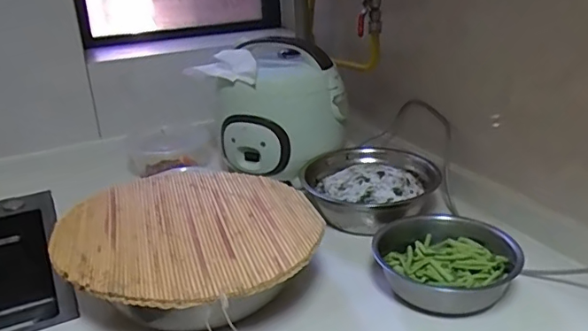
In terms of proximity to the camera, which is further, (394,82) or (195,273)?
(394,82)

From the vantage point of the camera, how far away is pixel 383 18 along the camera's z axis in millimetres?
975

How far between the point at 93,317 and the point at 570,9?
109.1 cm

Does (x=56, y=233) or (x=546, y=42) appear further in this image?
(x=546, y=42)

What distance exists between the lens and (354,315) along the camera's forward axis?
2.172 feet

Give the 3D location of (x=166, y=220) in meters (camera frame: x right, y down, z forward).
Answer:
(-0.169, 0.074, 0.712)

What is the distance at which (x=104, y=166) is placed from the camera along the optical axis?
1136mm

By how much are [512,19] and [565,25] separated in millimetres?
136

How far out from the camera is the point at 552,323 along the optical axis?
63.6cm

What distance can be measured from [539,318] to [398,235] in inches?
8.11

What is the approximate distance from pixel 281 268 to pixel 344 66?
50.8cm

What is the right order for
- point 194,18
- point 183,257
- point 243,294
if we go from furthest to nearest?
point 194,18, point 183,257, point 243,294

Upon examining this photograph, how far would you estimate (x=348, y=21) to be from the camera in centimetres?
124.7

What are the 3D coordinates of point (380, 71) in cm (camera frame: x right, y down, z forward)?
(16.7, -18.3, 103.6)

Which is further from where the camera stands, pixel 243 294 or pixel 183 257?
pixel 183 257

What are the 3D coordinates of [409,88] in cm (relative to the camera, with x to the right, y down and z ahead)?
(23.4, -15.7, 108.2)

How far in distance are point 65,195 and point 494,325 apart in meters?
0.890

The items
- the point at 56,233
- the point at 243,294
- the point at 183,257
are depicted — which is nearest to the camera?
the point at 243,294

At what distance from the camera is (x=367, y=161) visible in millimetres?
974

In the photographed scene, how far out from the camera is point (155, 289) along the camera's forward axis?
22.36 inches

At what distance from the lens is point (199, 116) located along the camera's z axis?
1210 millimetres

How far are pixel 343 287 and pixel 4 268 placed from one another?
2.146 feet

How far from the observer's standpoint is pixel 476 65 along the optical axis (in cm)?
111.0
